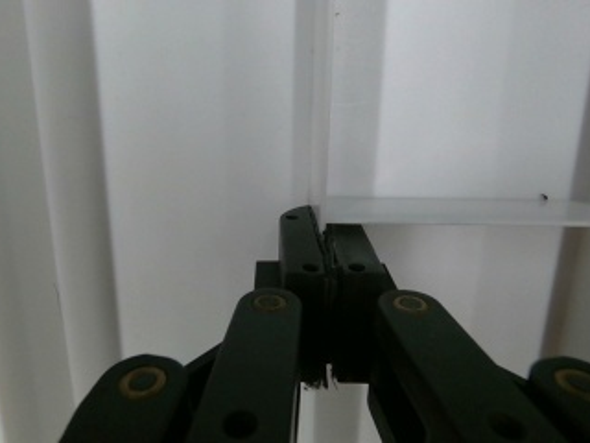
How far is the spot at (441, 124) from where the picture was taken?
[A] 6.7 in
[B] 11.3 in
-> [A] 6.7 in
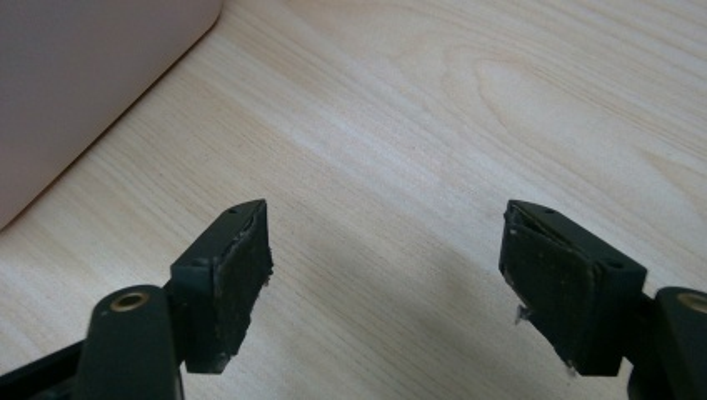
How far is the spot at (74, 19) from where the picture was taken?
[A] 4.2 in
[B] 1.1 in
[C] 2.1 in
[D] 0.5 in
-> [A] 4.2 in
